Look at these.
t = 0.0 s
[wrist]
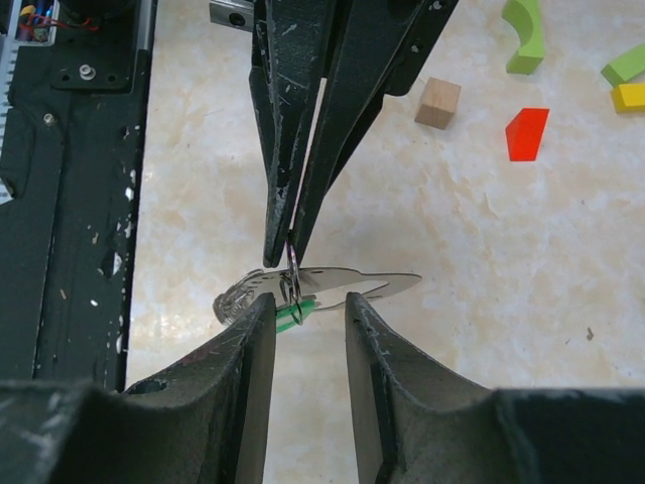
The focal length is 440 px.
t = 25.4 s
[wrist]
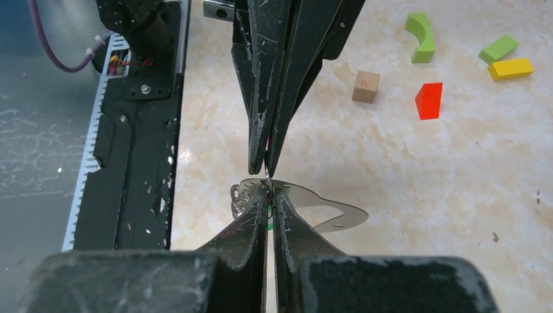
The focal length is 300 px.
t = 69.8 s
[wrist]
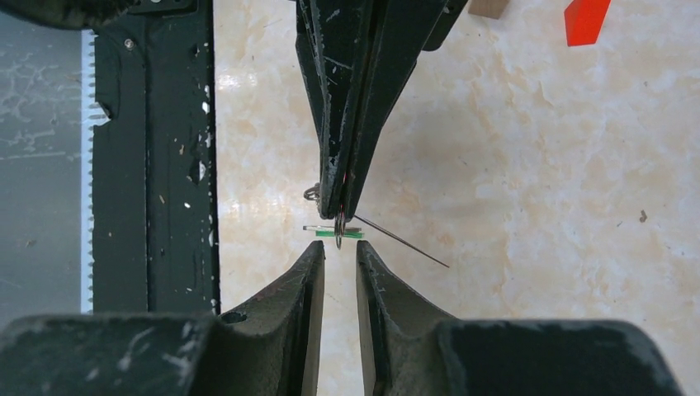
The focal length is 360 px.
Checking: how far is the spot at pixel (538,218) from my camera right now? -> 31.5 centimetres
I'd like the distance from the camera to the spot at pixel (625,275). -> 30.7 centimetres
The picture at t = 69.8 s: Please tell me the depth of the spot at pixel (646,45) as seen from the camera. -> 32.1 centimetres
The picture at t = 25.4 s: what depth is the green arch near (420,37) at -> 44.6 centimetres
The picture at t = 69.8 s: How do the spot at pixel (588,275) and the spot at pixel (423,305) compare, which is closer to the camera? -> the spot at pixel (423,305)
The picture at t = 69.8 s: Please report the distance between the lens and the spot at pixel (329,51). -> 9.9 centimetres
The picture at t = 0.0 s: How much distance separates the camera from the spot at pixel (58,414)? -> 3.2 centimetres
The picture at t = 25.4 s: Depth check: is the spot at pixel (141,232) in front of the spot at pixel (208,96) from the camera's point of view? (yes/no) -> yes
